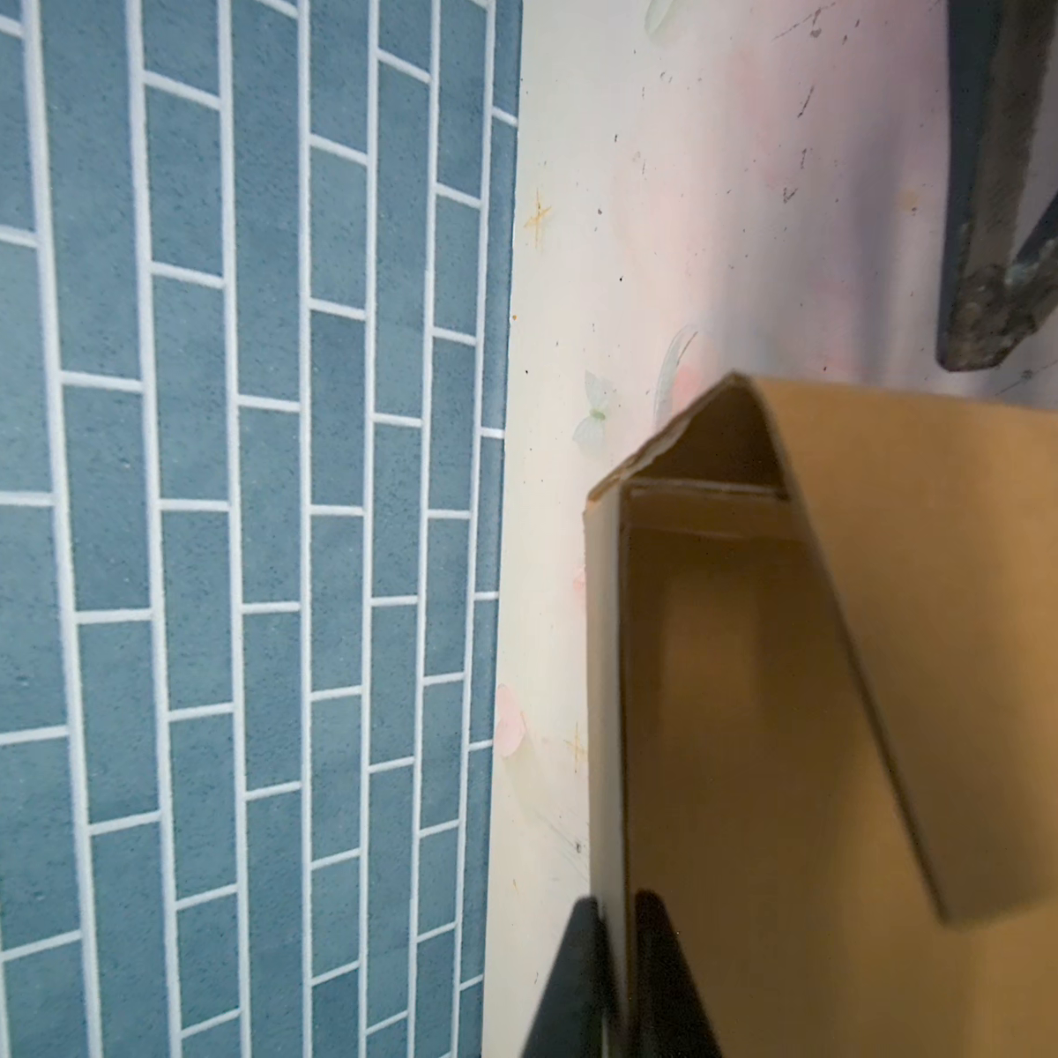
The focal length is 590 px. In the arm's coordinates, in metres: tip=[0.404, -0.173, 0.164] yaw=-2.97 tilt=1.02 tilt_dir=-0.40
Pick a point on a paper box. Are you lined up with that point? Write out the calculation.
Paper box: pixel (981, 642)
Where the gripper would land if lowered straight down: (1007, 755)
Offset right in the image ≈ 0.047 m (measured parallel to the ground, though from here the point appears left of the landing spot)
Offset up in the image ≈ 0.044 m
Image right, in the arm's axes = (cos(yaw), sin(yaw)) = (cos(-2.97), sin(-2.97)) = (-0.985, -0.171)
Image up, in the arm's axes = (-sin(yaw), cos(yaw)) = (0.171, -0.985)
Move = offset right × image right + offset up × image up = 0.047 × (-0.985, -0.171) + 0.044 × (0.171, -0.985) = (-0.039, -0.051) m
Target = tip + move = (0.404, -0.173) + (-0.039, -0.051) = (0.365, -0.224) m
Distance to move = √((-0.039)² + (-0.051)²) = 0.064 m
Lined up (within 0.02 m)? 0.064 ≥ 0.02, so no
